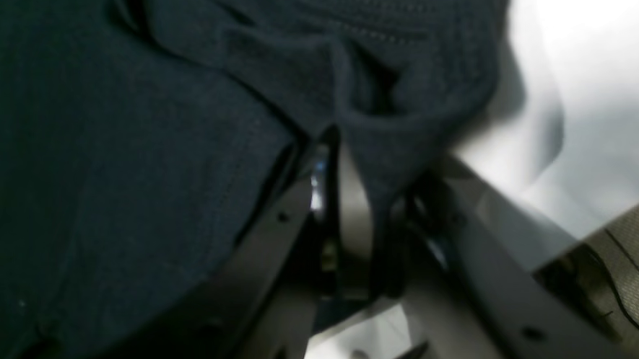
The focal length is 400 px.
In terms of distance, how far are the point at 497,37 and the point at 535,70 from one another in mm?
14

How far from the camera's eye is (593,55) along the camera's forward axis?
0.298ft

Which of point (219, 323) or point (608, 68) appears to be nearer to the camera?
point (219, 323)

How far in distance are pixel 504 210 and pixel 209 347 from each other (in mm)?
87

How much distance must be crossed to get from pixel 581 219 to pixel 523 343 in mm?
64

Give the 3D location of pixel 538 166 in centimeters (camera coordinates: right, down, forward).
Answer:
(6.0, -0.4, 10.2)

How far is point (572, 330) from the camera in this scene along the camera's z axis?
53mm

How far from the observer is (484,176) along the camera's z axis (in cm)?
10.8

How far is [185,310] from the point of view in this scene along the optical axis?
63mm

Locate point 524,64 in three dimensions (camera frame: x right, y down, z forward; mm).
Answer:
(54, -30, 98)

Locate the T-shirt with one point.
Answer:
(86,145)

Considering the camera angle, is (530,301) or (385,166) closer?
(530,301)

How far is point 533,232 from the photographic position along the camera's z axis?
10.5 centimetres

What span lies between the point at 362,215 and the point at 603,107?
0.218 feet

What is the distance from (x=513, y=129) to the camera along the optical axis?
0.10m

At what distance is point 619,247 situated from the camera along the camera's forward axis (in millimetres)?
613

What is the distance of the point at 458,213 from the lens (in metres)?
0.08
